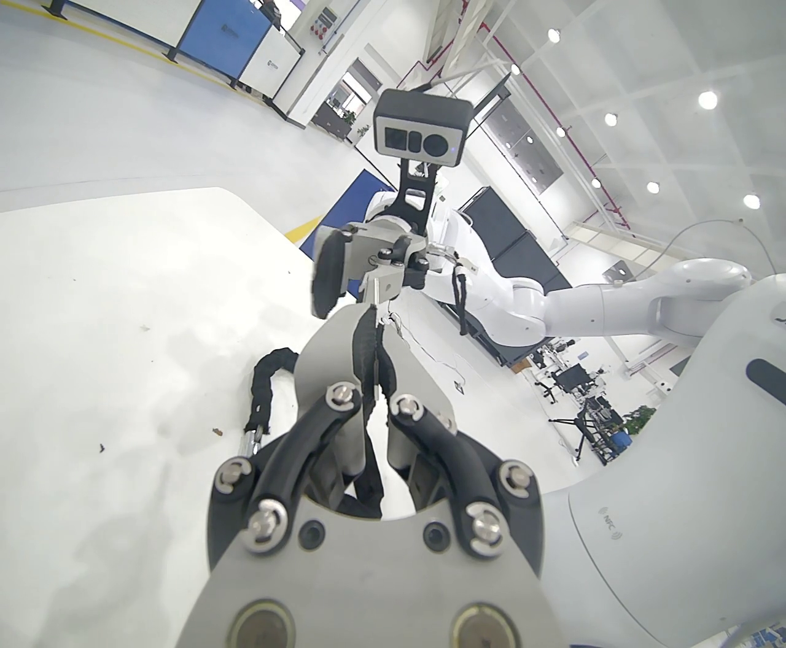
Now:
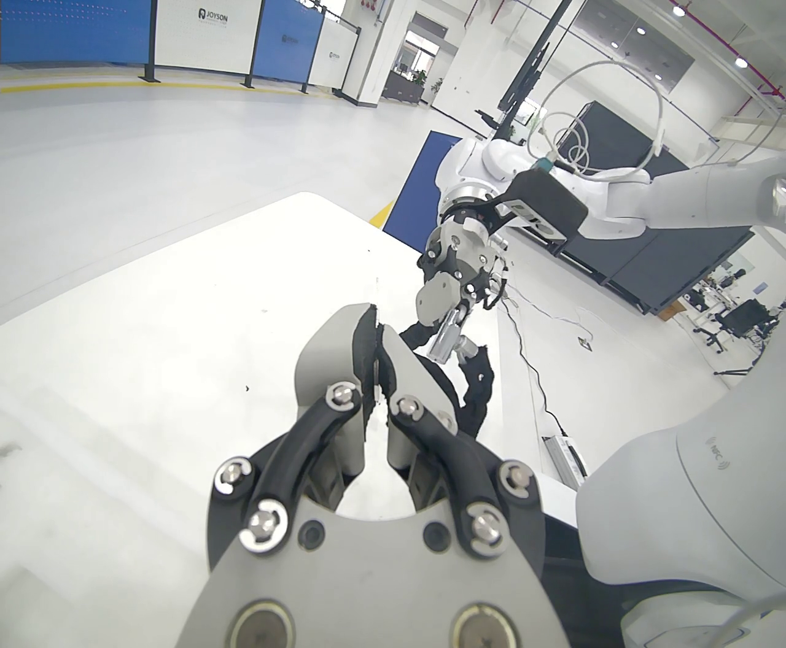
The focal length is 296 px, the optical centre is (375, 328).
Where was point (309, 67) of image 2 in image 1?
[243, 66]
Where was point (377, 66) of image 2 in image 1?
[313, 92]
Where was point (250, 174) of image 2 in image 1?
[148, 149]
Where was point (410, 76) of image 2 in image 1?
[340, 113]
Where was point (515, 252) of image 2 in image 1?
[411, 297]
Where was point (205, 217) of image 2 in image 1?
[76, 182]
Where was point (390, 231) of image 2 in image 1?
[306, 251]
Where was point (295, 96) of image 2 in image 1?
[222, 88]
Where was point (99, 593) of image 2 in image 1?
out of view
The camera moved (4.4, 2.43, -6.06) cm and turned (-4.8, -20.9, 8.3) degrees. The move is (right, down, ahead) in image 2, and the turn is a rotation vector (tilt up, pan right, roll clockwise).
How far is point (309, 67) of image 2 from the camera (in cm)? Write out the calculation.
Match in image 1: (243, 66)
Lens distortion: too large to triangulate
Estimated depth ≈ 431.4 cm
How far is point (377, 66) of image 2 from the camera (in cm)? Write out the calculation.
Match in image 1: (313, 92)
Lens distortion: too large to triangulate
Estimated depth ≈ 497.8 cm
